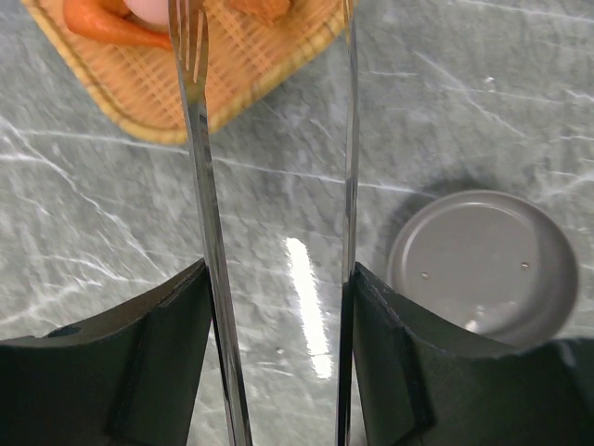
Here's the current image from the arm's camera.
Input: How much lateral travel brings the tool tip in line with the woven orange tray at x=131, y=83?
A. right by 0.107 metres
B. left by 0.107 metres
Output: B.
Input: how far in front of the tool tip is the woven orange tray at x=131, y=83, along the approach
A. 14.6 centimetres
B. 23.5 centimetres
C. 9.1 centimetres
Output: A.
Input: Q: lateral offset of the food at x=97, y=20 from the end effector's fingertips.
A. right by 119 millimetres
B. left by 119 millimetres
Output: B.
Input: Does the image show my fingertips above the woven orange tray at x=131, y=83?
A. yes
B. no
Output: B.
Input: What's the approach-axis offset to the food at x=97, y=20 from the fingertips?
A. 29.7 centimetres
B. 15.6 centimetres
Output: B.
